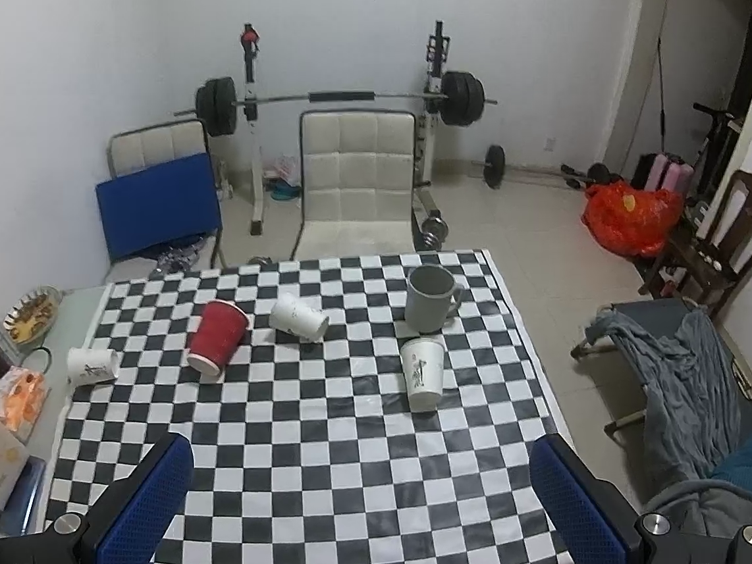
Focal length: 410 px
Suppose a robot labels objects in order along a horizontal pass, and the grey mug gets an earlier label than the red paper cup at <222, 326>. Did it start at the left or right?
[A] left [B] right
[B] right

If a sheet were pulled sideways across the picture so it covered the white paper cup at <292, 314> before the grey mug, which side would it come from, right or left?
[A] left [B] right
[A] left

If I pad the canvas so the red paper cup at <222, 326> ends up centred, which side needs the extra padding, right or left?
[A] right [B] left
[B] left

